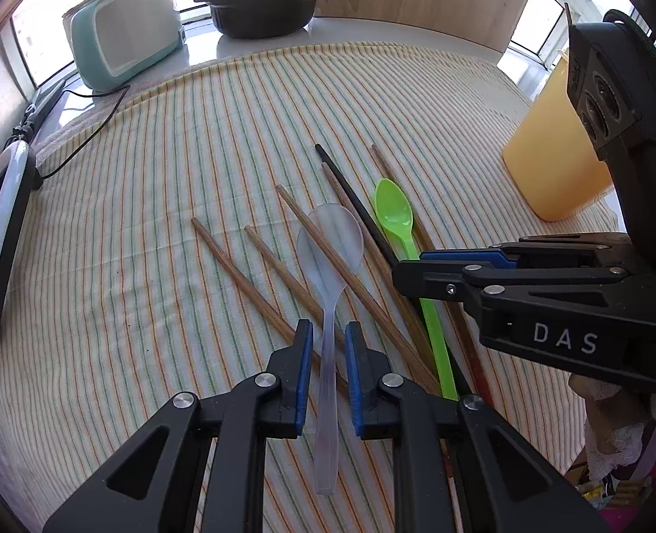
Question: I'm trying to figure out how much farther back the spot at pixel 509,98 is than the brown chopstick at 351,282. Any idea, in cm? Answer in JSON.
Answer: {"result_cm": 13.4}

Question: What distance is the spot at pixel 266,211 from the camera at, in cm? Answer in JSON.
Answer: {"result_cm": 15.6}

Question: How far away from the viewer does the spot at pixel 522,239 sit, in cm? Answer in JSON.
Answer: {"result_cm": 12.2}

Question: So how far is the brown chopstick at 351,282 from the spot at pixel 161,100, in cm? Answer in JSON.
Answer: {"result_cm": 24.8}

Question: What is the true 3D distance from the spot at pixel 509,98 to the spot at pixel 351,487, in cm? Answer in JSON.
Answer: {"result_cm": 49.2}

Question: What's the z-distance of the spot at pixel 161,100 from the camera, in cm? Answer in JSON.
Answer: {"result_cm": 18.5}

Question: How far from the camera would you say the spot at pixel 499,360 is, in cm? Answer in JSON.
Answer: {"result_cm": 14.1}

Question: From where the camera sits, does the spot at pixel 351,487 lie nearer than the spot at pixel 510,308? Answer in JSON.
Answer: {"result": false}

